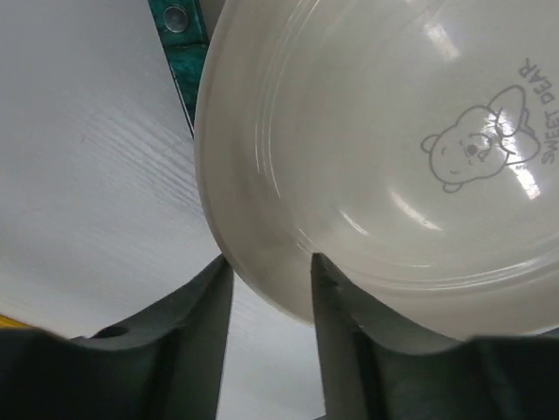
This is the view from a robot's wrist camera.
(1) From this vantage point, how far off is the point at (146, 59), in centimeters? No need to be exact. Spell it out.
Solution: eleven centimetres
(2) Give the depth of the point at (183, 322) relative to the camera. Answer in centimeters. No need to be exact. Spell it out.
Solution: eight centimetres
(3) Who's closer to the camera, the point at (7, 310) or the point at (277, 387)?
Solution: the point at (7, 310)
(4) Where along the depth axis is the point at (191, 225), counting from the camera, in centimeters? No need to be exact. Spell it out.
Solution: sixteen centimetres
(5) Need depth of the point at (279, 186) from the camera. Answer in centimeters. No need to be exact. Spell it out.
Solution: fourteen centimetres
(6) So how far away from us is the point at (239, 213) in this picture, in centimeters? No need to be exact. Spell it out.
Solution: thirteen centimetres
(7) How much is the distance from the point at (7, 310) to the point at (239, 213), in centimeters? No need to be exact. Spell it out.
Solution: fifteen centimetres
